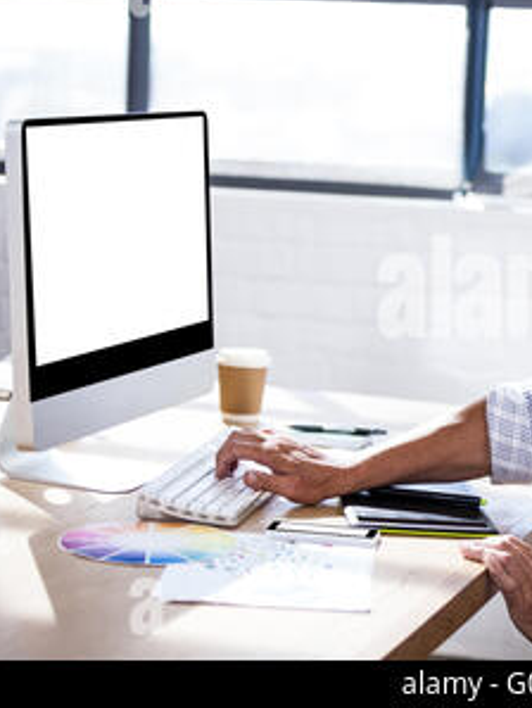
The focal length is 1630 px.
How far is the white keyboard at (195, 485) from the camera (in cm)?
196.1
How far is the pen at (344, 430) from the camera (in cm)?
242.4
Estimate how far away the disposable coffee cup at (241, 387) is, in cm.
253.1
